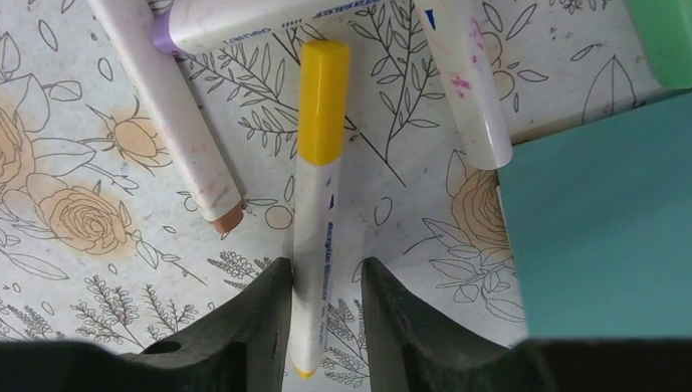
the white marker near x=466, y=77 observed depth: 10.7 cm
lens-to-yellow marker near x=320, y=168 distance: 12.1 cm
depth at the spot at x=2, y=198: 13.5 cm
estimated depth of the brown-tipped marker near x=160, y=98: 11.0 cm
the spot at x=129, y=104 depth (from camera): 12.1 cm
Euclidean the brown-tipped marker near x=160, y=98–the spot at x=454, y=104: 7.6 cm
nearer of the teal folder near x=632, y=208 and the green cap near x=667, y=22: the green cap
